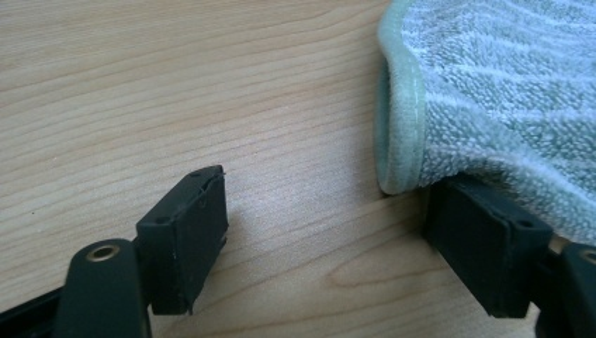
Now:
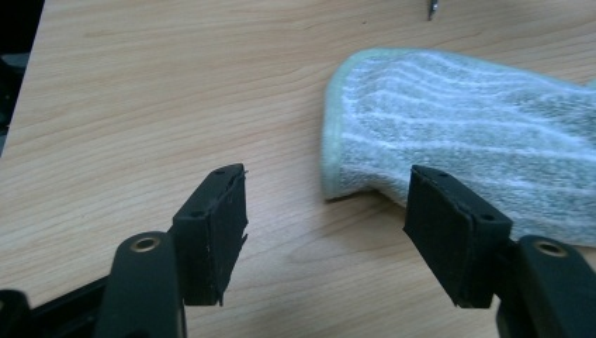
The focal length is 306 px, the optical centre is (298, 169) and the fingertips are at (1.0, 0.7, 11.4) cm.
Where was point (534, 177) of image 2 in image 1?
out of view
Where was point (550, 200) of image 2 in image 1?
out of view
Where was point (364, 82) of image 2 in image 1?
[433, 24]
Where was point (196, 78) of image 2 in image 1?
[192, 21]
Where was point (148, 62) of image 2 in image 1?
[129, 1]
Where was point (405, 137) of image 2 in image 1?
[511, 103]
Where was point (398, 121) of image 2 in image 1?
[499, 79]
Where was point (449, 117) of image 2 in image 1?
[583, 72]
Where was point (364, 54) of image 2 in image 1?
out of view
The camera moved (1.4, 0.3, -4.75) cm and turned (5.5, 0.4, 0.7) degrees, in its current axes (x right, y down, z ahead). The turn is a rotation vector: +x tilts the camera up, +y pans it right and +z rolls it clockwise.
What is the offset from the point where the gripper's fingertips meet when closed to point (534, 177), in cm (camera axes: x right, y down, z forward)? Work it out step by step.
Same point in image 1: out of view, so can't triangulate
Depth by eye ≈ 12.8 cm
Right of the camera = (x − centre x) × depth / focal length = (534 − 298) × 12.8 / 306 = 9.9 cm
Down from the camera = (y − centre y) × depth / focal length = (177 − 169) × 12.8 / 306 = 0.3 cm
From the fingertips = (right, down, depth) − fingertips = (9.9, 0.3, 12.8) − (1.0, 0.7, 11.4) = (8.9, -0.4, 1.4) cm
Between the fingers? no
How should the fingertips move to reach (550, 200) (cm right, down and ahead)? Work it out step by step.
Same point in image 1: out of view, so can't triangulate
Depth by eye ≈ 12.6 cm
Right of the camera = (x − centre x) × depth / focal length = (550 − 298) × 12.6 / 306 = 10.4 cm
Down from the camera = (y − centre y) × depth / focal length = (200 − 169) × 12.6 / 306 = 1.3 cm
From the fingertips = (right, down, depth) − fingertips = (10.4, 1.3, 12.6) − (1.0, 0.7, 11.4) = (9.4, 0.6, 1.2) cm
Between the fingers? no
